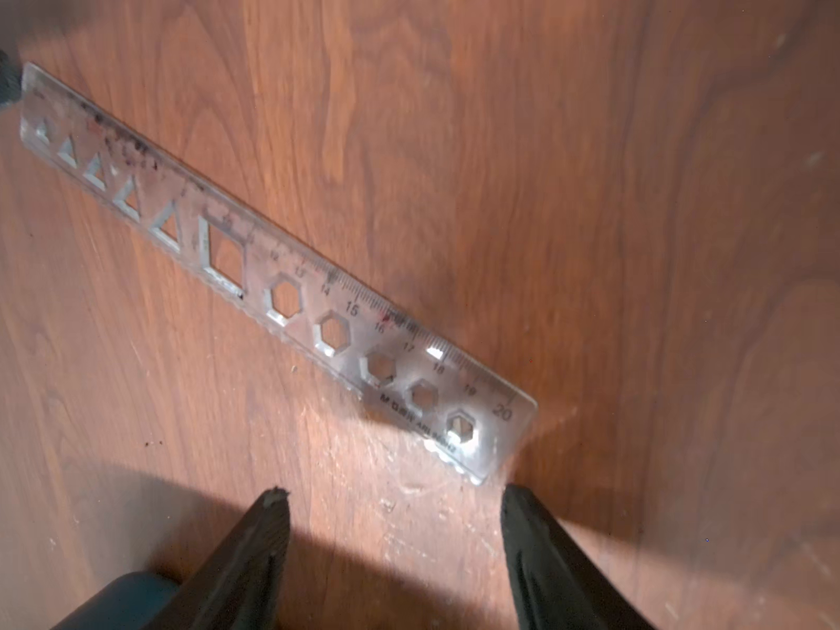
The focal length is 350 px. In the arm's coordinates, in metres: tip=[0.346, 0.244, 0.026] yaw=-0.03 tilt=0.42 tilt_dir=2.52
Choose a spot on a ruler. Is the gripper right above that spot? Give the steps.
Ruler: at (469, 414)
Spot straight below the gripper: (421, 474)
Error right in the image ≈ 0.014 m
Error up in the image ≈ 0.022 m
Image right, in the arm's axes = (cos(yaw), sin(yaw)) = (cos(-0.03), sin(-0.03)) = (1.000, -0.030)
Image up, in the arm's axes = (-sin(yaw), cos(yaw)) = (0.030, 1.000)
Move = error right × image right + error up × image up = 0.014 × (1.000, -0.030) + 0.022 × (0.030, 1.000) = (0.015, 0.022) m
Goal = tip + move = (0.346, 0.244) + (0.015, 0.022) = (0.361, 0.266) m
Length of the move = √(0.015² + 0.022²) = 0.027 m
Lined up (within 0.02 m)? 0.027 ≥ 0.02, so no
